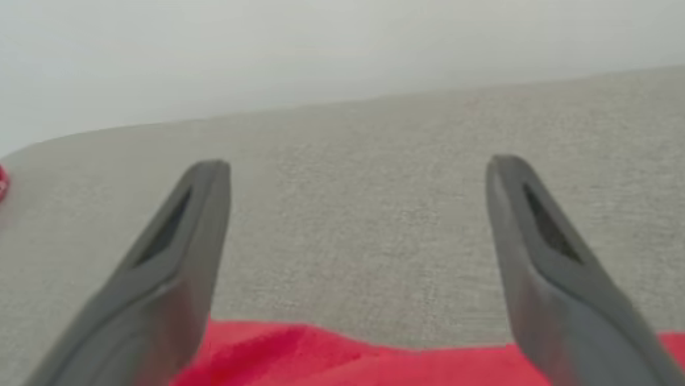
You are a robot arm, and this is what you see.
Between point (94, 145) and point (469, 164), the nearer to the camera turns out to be point (469, 164).
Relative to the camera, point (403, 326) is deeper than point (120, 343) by 0.193 meters.
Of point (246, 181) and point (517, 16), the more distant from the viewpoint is point (517, 16).
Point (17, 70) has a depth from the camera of 0.853 meters.
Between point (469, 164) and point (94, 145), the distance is 0.368 meters.
